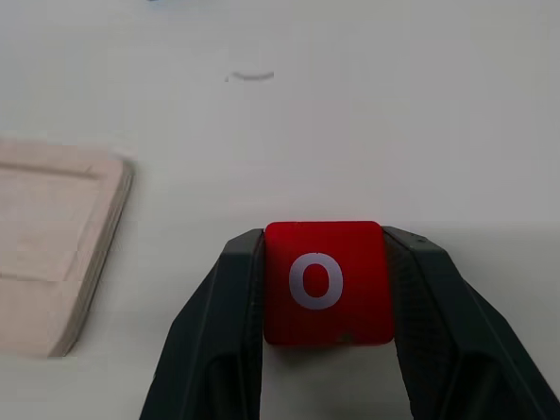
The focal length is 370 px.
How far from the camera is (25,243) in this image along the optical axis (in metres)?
0.118

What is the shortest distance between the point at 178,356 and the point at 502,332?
54mm

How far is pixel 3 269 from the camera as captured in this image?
0.373ft

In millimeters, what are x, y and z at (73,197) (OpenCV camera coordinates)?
(-69, -4, 124)

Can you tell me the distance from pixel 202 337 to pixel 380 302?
0.151 feet

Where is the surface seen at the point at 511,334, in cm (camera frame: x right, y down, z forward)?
(4.0, 2.1, 6.3)

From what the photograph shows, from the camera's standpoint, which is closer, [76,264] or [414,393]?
[414,393]

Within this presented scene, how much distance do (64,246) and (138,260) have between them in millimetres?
23

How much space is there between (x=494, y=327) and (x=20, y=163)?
5.80 inches

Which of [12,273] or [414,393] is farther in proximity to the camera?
[12,273]

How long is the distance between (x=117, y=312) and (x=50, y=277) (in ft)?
0.078

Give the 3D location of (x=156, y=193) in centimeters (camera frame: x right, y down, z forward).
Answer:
(-4.2, -0.6, 12.7)

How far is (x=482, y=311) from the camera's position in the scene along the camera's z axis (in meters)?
0.064

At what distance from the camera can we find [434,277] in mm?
70

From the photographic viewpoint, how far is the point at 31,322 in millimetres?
108

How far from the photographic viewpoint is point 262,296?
3.31 inches

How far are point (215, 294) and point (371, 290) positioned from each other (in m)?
0.040

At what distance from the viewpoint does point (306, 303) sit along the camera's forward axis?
8.9 centimetres

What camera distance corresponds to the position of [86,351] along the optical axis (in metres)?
0.107

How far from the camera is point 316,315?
0.291 ft

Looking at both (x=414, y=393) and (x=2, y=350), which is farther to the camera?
(x=2, y=350)
